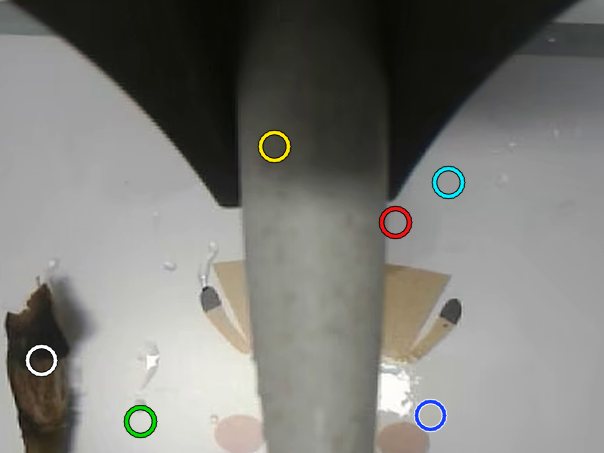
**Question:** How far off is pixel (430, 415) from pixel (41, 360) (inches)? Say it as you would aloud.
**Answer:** four inches

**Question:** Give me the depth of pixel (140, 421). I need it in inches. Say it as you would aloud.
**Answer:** seven inches

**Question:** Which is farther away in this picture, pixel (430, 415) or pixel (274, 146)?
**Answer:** pixel (430, 415)

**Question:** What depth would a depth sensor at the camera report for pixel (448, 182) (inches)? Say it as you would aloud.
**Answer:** seven inches

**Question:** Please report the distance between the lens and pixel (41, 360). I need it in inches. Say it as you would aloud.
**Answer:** seven inches

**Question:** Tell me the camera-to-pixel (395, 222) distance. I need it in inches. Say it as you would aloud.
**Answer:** seven inches

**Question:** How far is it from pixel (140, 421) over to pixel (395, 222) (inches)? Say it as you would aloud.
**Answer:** three inches

